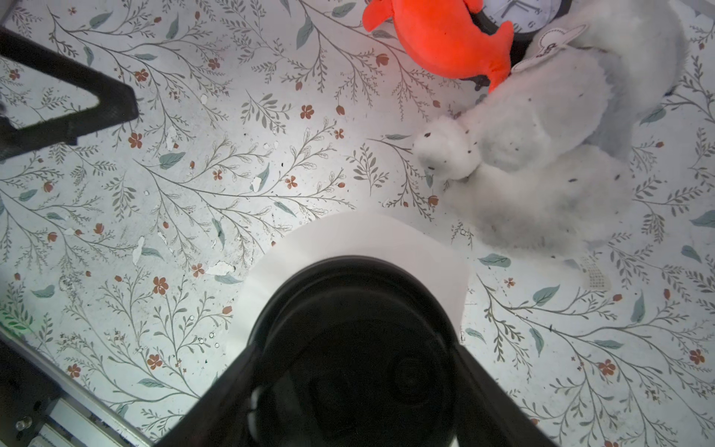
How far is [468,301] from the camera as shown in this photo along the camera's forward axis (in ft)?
0.892

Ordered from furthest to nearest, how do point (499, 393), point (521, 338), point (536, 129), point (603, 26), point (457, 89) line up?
1. point (457, 89)
2. point (521, 338)
3. point (603, 26)
4. point (536, 129)
5. point (499, 393)

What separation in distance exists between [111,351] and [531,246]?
442 millimetres

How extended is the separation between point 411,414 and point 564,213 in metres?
0.157

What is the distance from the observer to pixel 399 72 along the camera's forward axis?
11.57 inches

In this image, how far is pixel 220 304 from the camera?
0.283 metres

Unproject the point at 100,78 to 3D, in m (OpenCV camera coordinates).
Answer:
(-0.121, -0.062, 0.118)

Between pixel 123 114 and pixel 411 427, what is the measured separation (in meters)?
0.182

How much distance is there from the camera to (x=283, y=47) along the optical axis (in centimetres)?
30.2

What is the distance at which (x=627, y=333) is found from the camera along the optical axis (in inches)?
10.37

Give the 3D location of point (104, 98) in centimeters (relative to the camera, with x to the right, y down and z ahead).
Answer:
(-12.1, -5.4, 12.0)

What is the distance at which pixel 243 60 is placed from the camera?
0.303 meters

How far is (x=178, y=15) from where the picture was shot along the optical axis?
310 mm

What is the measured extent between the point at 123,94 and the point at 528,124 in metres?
0.220

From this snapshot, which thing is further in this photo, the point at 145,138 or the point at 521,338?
the point at 145,138

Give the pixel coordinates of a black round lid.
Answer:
[356, 310]

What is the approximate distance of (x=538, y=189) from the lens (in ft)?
0.559

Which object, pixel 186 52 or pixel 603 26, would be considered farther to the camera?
pixel 186 52

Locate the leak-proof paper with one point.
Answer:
[367,239]
